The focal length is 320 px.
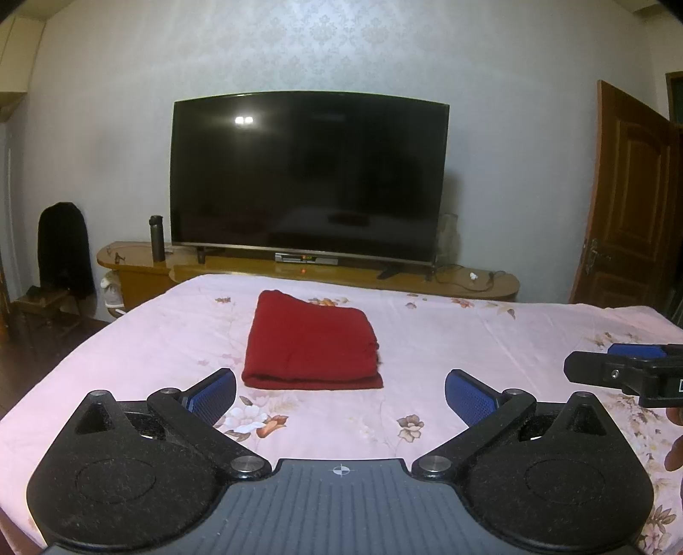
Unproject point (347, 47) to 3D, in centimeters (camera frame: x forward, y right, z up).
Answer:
(121.5, 2.0, 119.5)

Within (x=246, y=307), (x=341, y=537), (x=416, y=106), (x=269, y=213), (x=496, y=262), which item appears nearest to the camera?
(x=341, y=537)

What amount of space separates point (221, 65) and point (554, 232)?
197.6cm

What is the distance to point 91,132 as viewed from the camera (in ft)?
4.226

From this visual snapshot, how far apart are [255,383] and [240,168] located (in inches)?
40.04

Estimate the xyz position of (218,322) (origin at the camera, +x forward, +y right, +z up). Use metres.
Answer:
(0.631, -0.256, -0.053)

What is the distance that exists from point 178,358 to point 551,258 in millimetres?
1828

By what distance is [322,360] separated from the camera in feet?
1.646

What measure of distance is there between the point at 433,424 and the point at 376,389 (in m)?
0.109

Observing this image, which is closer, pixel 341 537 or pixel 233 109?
pixel 341 537

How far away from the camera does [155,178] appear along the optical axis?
56.09 inches

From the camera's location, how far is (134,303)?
4.185 feet

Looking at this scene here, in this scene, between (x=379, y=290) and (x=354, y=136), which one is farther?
(x=354, y=136)

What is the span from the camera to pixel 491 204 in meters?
1.475

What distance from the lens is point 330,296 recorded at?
2.683ft

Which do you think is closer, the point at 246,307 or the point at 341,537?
the point at 341,537

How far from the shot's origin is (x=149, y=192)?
145.1 centimetres

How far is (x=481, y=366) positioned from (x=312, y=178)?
94.9cm

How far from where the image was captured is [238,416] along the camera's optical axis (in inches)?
15.80

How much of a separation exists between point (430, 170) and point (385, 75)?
57.9 centimetres

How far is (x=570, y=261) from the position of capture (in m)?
1.543

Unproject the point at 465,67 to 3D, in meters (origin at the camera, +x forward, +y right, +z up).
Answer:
(1.223, 0.609, 1.140)

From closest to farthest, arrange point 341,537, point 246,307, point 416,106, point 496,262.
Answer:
point 341,537 < point 246,307 < point 416,106 < point 496,262
